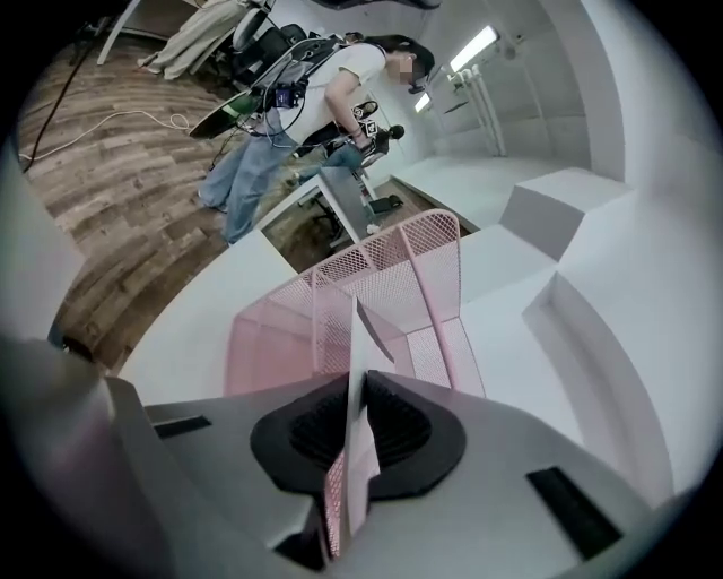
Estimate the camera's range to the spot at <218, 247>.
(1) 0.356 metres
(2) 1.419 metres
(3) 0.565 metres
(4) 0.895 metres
(4) 0.895 metres
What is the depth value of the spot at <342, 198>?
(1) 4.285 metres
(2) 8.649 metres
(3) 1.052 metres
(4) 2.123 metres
(3) 1.052 metres
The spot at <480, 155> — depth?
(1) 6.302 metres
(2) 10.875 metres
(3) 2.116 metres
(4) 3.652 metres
(3) 2.116 metres
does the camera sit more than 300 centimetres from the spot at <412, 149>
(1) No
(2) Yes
(2) Yes
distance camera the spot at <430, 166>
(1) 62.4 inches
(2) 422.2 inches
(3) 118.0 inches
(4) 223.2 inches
(3) 118.0 inches
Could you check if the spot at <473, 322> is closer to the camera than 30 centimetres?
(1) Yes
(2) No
(2) No
